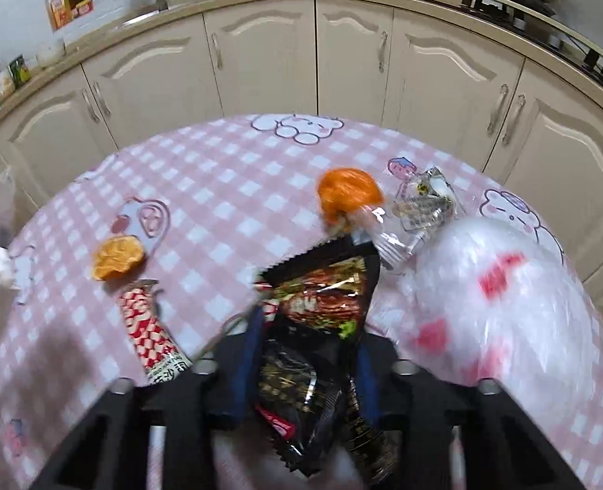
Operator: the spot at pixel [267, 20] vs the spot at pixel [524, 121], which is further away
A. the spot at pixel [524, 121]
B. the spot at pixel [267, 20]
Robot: B.
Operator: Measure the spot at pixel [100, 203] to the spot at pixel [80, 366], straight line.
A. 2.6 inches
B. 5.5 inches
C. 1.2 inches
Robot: B.
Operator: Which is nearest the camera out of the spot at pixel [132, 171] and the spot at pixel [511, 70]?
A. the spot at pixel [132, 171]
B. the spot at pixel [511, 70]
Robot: A.
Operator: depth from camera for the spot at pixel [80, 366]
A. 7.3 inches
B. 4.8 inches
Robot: B.
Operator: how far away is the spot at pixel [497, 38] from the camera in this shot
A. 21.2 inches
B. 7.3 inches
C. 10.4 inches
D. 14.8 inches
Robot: D.
